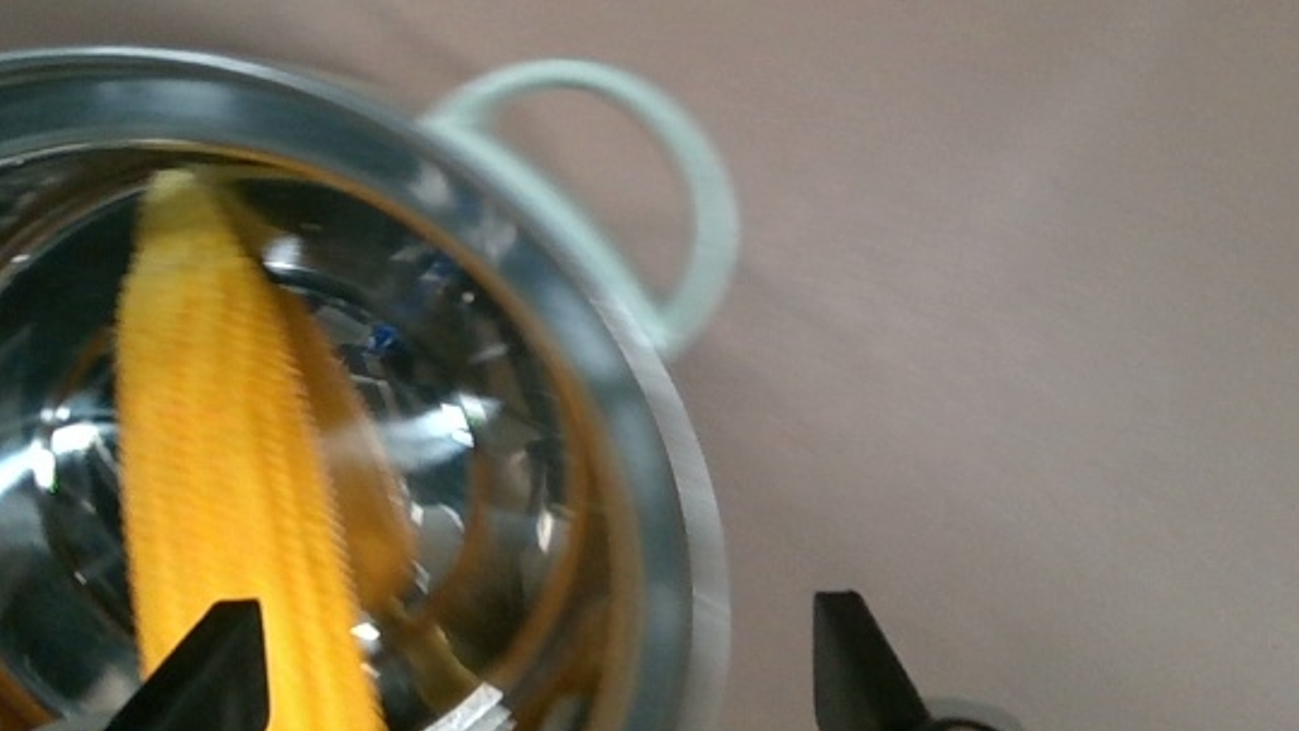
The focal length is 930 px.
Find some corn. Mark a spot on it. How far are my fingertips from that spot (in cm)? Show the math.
Where the fingertips would meet: at (543, 607), depth ≈ 16.4 cm
Corn: at (227, 494), depth ≈ 22.1 cm
Forward = object depth − fingertip depth = 22.1 − 16.4 = 5.7 cm
Right of the fingertips ≈ -7.9 cm
Down from the fingertips ≈ -0.6 cm
Total distance = √(forward² + right² + down²) = √(5.7² + (-7.9)² + (-0.6)²) = 9.8 cm
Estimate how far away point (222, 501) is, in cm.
22.1
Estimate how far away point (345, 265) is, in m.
0.271
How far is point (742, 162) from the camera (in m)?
0.324
